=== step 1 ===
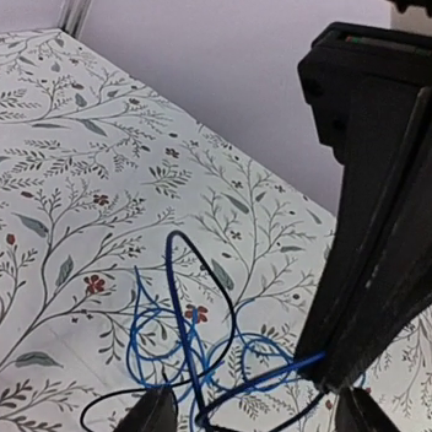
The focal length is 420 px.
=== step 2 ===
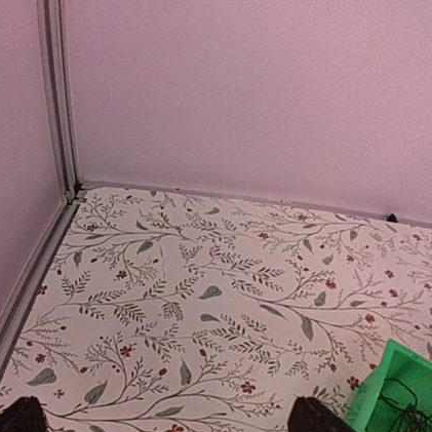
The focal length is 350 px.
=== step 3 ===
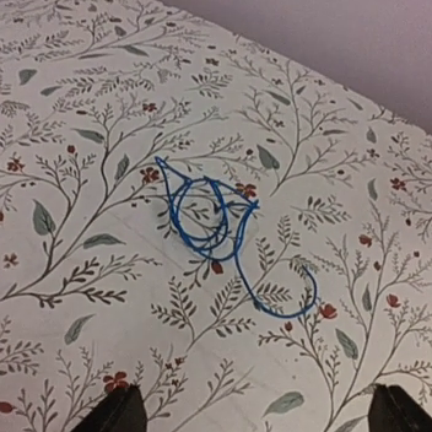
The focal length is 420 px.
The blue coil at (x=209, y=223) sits 8.2 in from the gripper's fingertips.
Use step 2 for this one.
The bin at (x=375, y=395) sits 10.1 in from the gripper's fingertips.
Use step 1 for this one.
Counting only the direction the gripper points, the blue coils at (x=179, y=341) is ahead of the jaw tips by 5.3 in.
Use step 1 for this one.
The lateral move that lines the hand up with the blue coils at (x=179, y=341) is 2.0 in to the left.
